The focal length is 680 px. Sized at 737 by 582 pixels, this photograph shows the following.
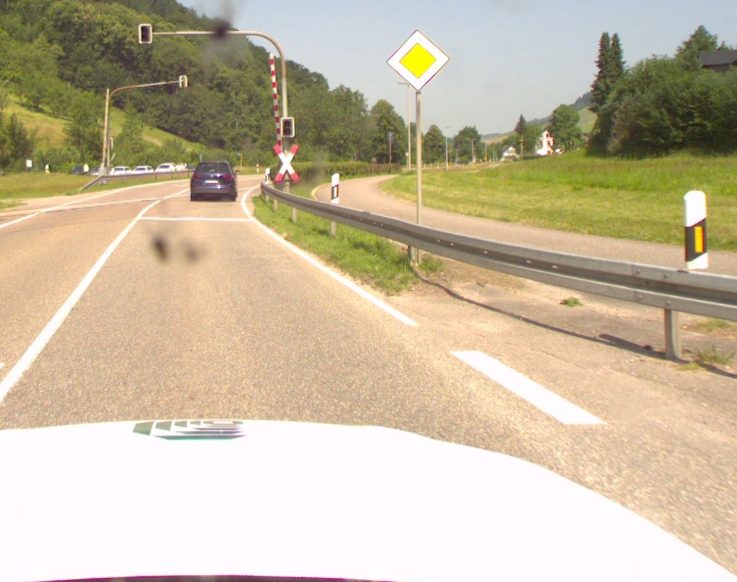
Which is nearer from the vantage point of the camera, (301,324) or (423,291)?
(301,324)

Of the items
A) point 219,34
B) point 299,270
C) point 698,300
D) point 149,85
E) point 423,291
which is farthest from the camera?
point 149,85

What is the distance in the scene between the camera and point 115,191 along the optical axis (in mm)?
32471

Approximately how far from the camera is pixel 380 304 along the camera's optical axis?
7.92 meters

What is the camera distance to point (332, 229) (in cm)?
1333

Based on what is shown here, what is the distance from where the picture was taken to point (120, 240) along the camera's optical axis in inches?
501

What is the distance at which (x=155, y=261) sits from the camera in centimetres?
1036

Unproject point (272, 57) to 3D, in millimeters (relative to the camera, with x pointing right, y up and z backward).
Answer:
(-3243, 7813, -22562)

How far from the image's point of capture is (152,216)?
18261mm

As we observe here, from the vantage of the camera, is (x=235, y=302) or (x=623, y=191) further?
(x=623, y=191)

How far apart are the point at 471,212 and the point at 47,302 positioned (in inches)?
472

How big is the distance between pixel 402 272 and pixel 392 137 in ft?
180

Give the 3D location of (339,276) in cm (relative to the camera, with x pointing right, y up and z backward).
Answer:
(-47, 19, -969)

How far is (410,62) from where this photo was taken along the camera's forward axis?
9.05 metres

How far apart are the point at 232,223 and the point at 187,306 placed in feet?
34.1

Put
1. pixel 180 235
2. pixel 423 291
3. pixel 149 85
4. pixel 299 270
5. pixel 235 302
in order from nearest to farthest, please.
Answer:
pixel 235 302
pixel 423 291
pixel 299 270
pixel 180 235
pixel 149 85

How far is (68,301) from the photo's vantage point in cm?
705

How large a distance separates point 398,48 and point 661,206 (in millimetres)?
8559

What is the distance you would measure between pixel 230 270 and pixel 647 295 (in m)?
5.42

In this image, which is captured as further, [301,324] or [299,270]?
[299,270]

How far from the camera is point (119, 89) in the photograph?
3593cm

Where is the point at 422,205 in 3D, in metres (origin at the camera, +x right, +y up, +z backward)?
(1.38, 2.45, -20.59)

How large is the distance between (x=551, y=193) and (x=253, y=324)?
50.4ft
